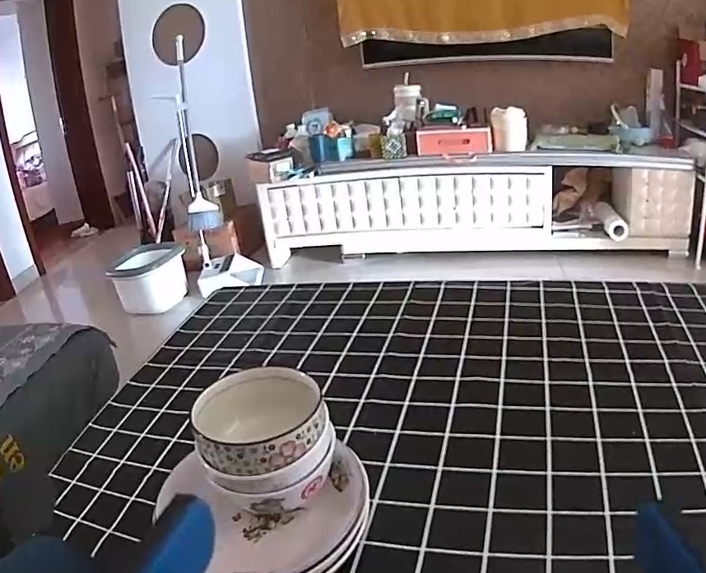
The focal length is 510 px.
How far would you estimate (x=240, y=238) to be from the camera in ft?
7.236

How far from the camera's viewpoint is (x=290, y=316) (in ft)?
2.451

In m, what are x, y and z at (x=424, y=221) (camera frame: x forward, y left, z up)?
(1.895, -0.266, 0.250)

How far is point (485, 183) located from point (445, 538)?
159.4 cm

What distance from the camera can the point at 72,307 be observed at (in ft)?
7.110

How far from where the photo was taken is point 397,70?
1.988m

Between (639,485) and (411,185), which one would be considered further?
(411,185)

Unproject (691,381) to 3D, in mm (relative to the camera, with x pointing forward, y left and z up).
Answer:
(464, -377, -98)

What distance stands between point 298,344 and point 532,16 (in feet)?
5.645

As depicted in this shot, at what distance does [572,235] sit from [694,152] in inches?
24.32

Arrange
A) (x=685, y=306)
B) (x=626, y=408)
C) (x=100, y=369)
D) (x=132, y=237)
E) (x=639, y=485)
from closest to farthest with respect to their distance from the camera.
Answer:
1. (x=639, y=485)
2. (x=626, y=408)
3. (x=685, y=306)
4. (x=100, y=369)
5. (x=132, y=237)

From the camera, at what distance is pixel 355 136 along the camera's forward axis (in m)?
1.944

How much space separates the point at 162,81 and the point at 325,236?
118.6 cm

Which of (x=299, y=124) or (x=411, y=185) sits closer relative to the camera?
(x=411, y=185)

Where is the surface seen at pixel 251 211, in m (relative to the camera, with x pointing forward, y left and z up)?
(2.306, 0.477, 0.354)

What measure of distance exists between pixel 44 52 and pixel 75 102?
1.991ft

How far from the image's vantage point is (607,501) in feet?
1.149

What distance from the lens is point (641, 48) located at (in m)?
1.668

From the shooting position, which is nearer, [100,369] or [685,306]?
[685,306]

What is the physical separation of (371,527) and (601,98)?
6.610 feet

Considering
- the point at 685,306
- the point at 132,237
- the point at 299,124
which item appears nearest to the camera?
the point at 685,306

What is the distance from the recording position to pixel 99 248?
304.3 cm

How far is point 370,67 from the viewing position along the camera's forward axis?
1.971 meters
